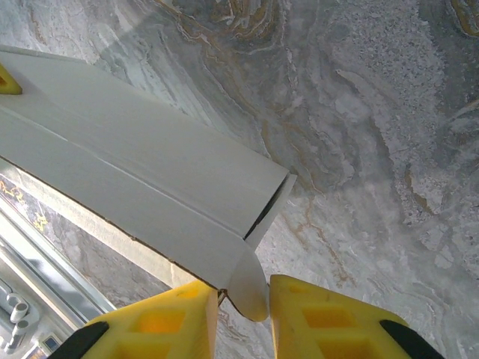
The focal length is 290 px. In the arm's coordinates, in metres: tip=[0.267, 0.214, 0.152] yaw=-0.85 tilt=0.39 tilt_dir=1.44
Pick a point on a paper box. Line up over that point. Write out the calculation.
Paper box: pixel (143, 188)
Spot straight below the gripper: (243, 290)
Error right in the image ≈ -0.041 m
Error up in the image ≈ 0.031 m
Image right, in the arm's axes = (cos(yaw), sin(yaw)) = (cos(-0.85), sin(-0.85)) = (0.660, -0.751)
Image up, in the arm's axes = (-sin(yaw), cos(yaw)) = (0.751, 0.660)
Move = error right × image right + error up × image up = -0.041 × (0.660, -0.751) + 0.031 × (0.751, 0.660) = (-0.004, 0.051) m
Goal = tip + move = (0.267, 0.214) + (-0.004, 0.051) = (0.263, 0.265) m
Distance to move = √((-0.004)² + 0.051²) = 0.051 m
Lined up before the move (within 0.02 m)? 0.051 ≥ 0.02, so no
